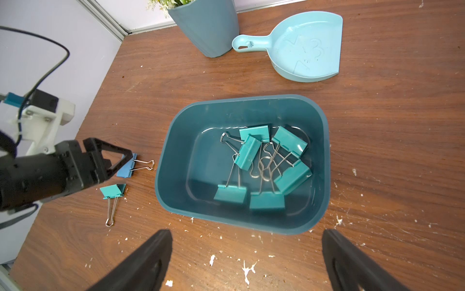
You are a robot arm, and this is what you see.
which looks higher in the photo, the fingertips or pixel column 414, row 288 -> The fingertips
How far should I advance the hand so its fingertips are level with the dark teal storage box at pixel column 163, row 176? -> Approx. 6.0 inches
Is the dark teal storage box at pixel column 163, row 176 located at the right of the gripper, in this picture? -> No
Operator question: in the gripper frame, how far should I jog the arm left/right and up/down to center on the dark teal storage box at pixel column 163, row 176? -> Left by 4.8 inches, down by 2.8 inches
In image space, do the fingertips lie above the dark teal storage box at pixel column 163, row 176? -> No
